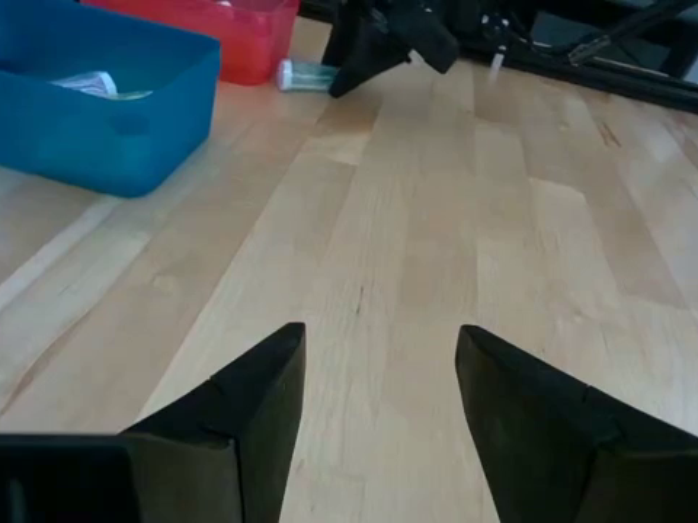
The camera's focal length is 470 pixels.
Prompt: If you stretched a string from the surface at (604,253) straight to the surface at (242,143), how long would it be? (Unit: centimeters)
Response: 28 centimetres.

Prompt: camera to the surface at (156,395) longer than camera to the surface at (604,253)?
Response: No.

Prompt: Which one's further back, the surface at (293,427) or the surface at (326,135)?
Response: The surface at (326,135).

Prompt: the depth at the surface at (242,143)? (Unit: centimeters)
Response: 36 centimetres.

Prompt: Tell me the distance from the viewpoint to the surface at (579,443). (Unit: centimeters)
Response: 6 centimetres.

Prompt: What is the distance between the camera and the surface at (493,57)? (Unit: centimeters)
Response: 64 centimetres.

